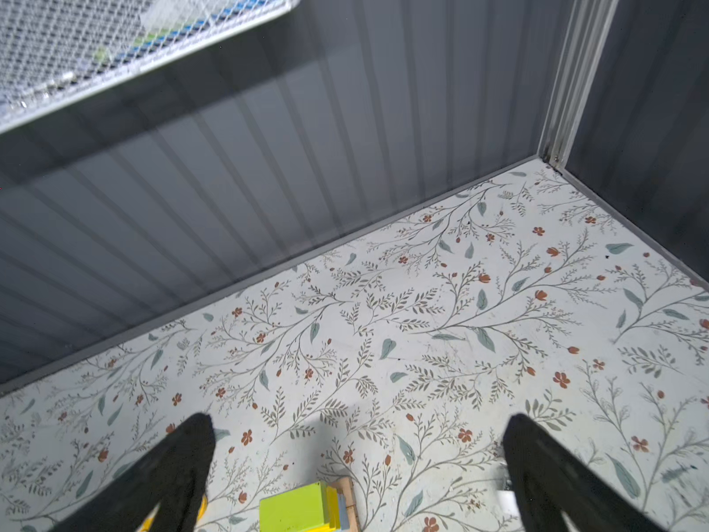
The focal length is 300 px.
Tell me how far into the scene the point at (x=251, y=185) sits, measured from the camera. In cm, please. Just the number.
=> 45.9
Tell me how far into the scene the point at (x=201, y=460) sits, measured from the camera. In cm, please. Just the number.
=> 8.7
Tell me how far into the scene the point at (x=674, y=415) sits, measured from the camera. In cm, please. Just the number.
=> 30.2
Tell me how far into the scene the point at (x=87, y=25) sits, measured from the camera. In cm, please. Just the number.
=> 23.5
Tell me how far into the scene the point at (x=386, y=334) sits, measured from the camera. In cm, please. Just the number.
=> 43.3
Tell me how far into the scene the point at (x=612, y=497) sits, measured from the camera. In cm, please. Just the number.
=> 6.3
